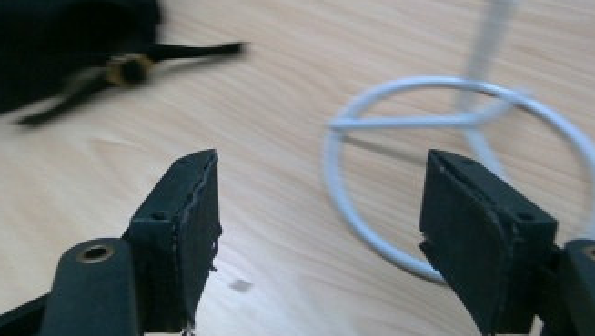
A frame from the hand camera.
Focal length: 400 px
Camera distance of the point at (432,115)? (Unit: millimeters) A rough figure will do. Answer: 231 mm
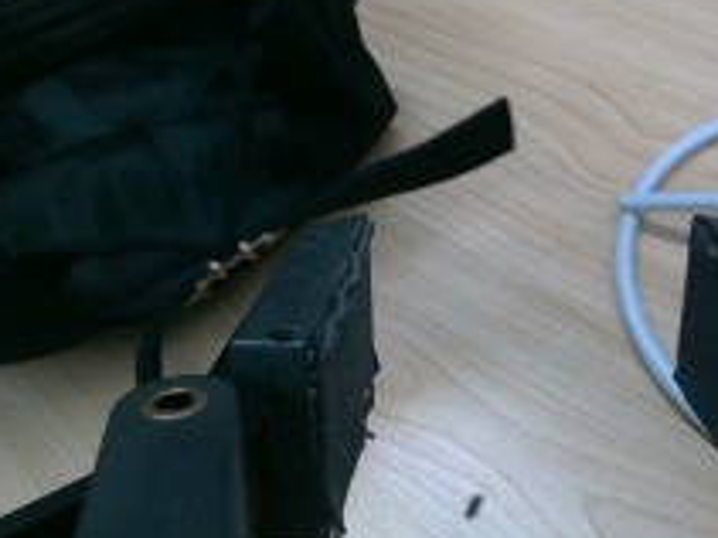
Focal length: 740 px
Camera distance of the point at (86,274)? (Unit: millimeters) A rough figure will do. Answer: 196 mm
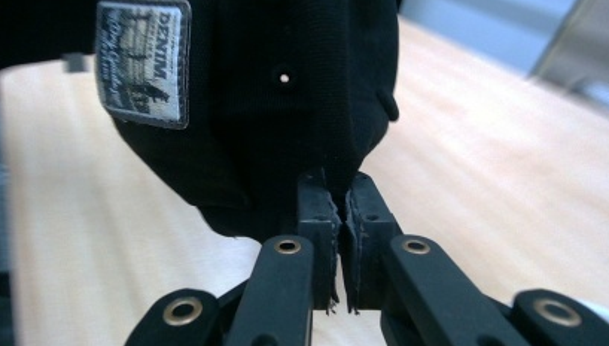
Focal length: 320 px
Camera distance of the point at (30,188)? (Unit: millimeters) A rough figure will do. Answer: 239 mm
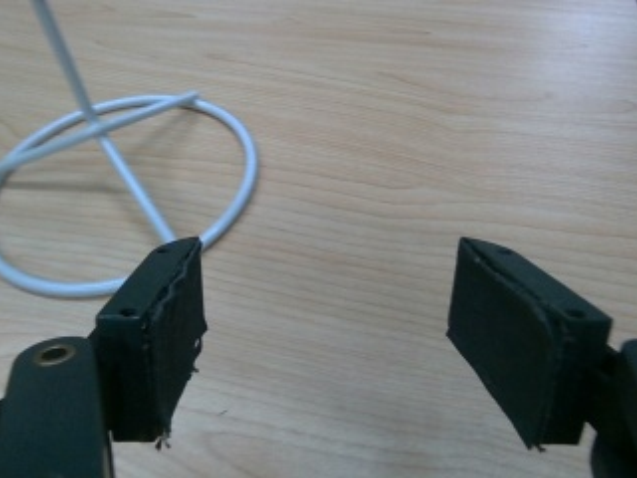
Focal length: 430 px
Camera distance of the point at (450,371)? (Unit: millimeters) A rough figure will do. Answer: 149 mm
